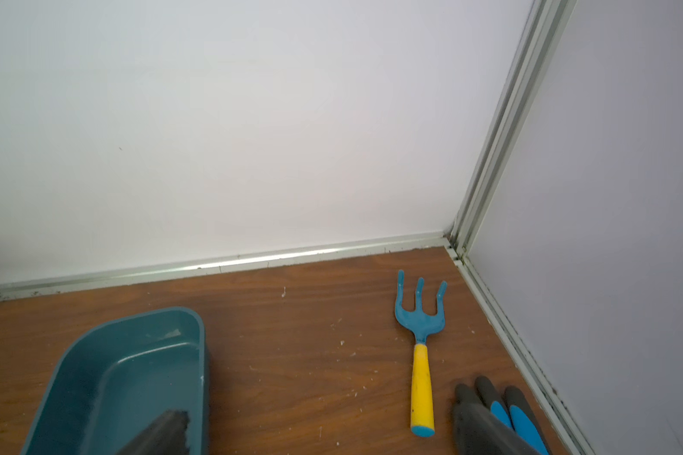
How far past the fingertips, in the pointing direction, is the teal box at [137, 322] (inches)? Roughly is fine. 10 in
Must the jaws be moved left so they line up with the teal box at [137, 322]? Yes
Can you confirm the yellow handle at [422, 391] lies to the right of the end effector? Yes
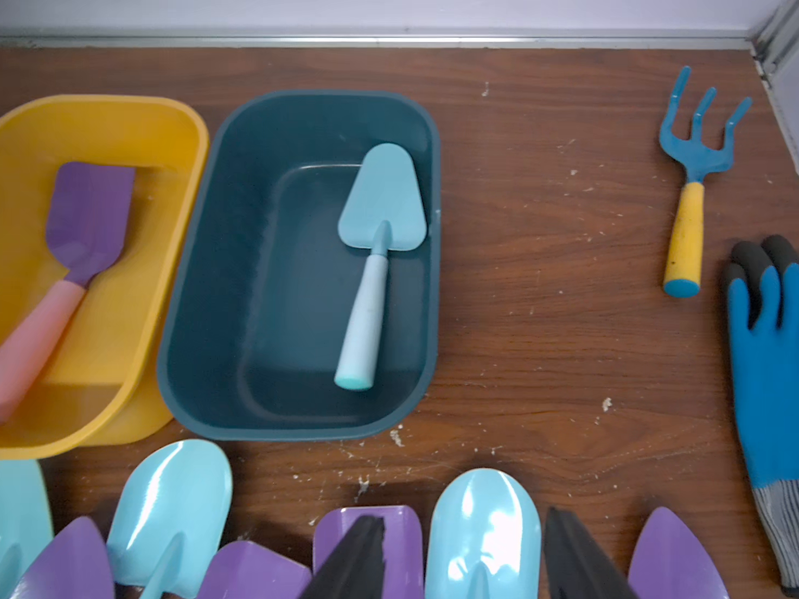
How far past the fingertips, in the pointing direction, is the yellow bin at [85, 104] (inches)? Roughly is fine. 10 in
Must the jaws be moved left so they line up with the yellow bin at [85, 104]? Yes
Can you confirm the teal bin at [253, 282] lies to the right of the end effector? No
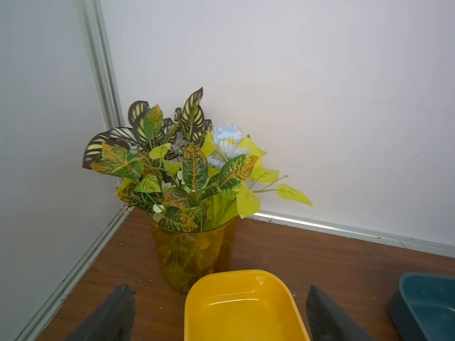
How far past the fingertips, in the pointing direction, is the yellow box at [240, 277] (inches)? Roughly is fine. 7 in
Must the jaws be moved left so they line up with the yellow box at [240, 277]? No
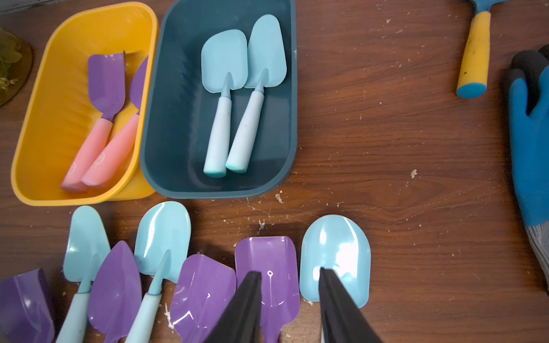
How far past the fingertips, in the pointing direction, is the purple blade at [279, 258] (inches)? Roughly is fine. 3 in
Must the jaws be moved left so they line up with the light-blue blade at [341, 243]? No
